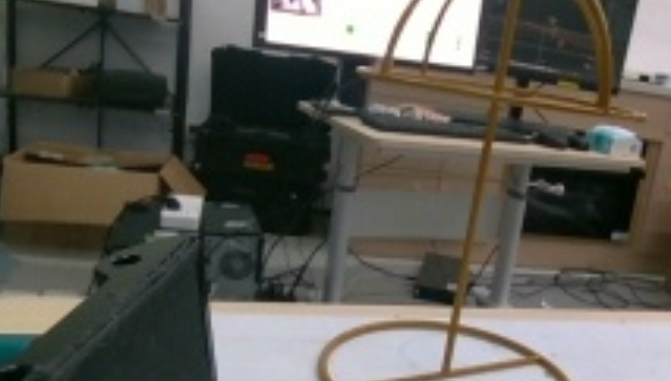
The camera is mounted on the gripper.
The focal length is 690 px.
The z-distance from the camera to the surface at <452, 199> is 7.0 ft.
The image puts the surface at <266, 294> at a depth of 7.2 ft.
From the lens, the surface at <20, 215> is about 8.1 ft away.
